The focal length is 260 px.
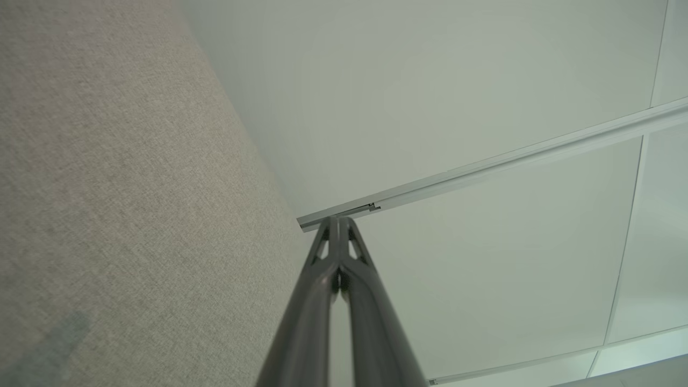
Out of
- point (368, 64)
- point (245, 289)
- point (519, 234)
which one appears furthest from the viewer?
point (519, 234)

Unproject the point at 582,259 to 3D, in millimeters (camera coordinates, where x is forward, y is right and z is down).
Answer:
(911, 856, 196)

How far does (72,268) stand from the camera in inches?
5.04

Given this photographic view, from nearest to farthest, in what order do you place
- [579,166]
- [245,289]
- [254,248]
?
[245,289]
[254,248]
[579,166]

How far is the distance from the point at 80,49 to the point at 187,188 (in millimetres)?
119

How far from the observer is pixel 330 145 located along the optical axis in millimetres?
678

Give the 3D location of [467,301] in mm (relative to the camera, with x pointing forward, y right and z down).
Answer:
(983, 467, 364)

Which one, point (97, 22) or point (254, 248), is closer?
point (97, 22)

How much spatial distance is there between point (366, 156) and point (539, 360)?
132.6cm

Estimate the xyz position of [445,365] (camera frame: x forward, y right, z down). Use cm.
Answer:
(117.5, 46.0, 73.3)

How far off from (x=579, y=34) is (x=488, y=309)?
91.7 cm

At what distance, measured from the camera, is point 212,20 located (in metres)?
0.530

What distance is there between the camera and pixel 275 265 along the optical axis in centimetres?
32.2

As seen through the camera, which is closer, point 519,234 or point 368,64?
point 368,64

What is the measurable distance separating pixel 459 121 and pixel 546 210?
43.6cm

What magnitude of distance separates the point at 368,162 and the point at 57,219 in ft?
2.065

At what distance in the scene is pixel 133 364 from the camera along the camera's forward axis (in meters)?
0.141

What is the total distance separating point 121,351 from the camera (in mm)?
137

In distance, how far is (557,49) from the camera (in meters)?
0.585

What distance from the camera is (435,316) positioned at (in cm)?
101.7

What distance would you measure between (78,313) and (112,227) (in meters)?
0.051

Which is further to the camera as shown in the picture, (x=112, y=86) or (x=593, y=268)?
(x=593, y=268)

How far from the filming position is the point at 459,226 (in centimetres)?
82.3
